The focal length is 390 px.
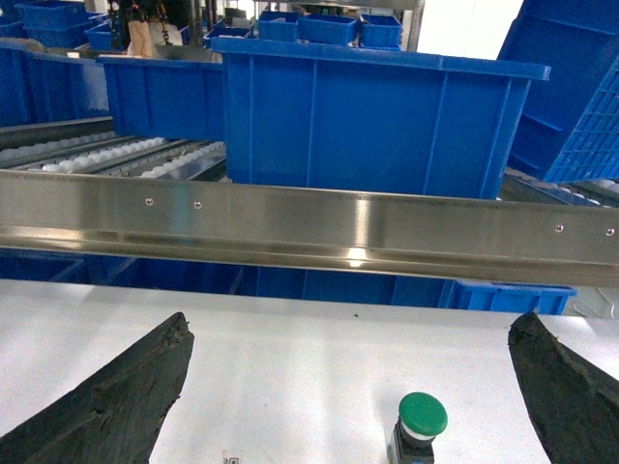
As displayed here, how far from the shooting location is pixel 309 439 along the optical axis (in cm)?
36.1

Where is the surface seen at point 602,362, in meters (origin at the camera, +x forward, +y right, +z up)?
(0.478, 0.356, -0.148)

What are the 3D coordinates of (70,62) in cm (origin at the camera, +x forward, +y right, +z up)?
(90.4, -57.0, 42.1)

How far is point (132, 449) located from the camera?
0.08 m

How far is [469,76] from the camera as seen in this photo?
1.284 feet

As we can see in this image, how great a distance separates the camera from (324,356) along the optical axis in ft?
1.47

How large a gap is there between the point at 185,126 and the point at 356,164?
1.948ft

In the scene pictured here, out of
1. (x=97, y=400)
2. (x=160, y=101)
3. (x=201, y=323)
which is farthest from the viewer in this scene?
(x=160, y=101)

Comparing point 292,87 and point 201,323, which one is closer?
point 292,87

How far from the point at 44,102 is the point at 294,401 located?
0.90 metres

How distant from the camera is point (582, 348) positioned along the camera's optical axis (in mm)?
494

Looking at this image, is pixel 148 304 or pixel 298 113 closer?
pixel 298 113

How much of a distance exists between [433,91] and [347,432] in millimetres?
349

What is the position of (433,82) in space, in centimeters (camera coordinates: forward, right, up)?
(39.3, 12.1, 16.3)

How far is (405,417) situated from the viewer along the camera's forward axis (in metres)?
0.30

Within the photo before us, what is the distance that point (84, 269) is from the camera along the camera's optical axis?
1041mm

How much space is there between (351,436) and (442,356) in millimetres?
158

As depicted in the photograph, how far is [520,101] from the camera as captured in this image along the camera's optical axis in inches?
16.00

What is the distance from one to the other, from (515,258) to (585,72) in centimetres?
32.9

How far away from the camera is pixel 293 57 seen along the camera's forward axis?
0.39m

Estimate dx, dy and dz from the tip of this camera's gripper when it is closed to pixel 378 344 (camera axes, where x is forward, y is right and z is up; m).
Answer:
(0.368, 0.068, -0.101)

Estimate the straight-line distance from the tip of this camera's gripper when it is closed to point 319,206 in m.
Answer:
0.33

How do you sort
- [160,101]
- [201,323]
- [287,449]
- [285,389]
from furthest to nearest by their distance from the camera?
1. [160,101]
2. [201,323]
3. [285,389]
4. [287,449]

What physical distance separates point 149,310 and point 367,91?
37.5 cm

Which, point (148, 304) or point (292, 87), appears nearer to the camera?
point (292, 87)

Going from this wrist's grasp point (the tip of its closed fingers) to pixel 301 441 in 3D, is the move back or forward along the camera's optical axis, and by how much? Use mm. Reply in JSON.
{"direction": "forward", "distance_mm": 257}

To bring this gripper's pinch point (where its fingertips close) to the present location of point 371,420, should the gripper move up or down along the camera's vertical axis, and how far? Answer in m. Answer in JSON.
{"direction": "down", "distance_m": 0.153}
